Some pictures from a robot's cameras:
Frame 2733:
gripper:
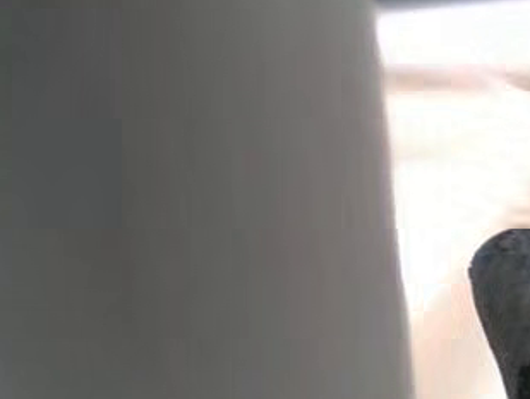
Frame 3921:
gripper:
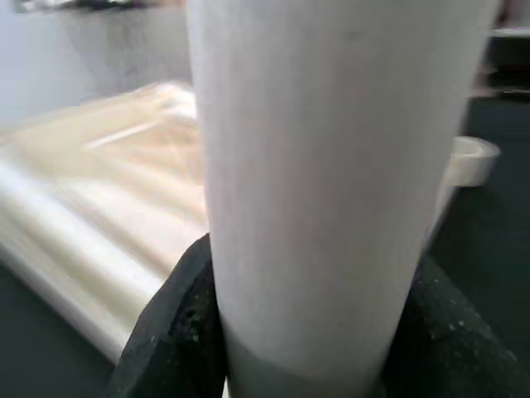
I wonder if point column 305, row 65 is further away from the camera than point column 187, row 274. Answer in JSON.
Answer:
{"value": false}
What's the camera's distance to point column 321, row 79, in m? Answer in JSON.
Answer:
{"value_m": 0.044}
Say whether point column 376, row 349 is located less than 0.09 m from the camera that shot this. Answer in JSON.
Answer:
{"value": true}
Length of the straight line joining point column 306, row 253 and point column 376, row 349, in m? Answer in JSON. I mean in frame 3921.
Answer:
{"value_m": 0.026}
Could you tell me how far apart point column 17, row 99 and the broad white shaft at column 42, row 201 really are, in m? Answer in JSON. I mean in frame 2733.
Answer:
{"value_m": 0.007}
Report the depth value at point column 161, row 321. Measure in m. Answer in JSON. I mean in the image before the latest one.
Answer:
{"value_m": 0.081}
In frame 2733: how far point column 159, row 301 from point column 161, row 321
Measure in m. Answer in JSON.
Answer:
{"value_m": 0.004}
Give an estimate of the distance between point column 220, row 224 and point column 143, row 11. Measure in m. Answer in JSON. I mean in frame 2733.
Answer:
{"value_m": 0.015}
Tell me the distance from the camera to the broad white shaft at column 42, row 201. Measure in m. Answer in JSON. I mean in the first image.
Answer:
{"value_m": 0.041}
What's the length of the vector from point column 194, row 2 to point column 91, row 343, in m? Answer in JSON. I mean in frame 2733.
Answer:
{"value_m": 0.039}
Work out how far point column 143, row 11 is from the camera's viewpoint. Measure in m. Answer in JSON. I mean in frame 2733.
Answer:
{"value_m": 0.038}
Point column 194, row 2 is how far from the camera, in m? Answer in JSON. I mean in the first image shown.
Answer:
{"value_m": 0.040}
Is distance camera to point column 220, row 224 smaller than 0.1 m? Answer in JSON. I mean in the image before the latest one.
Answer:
{"value": true}
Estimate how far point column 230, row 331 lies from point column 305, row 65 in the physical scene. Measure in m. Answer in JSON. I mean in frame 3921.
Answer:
{"value_m": 0.047}
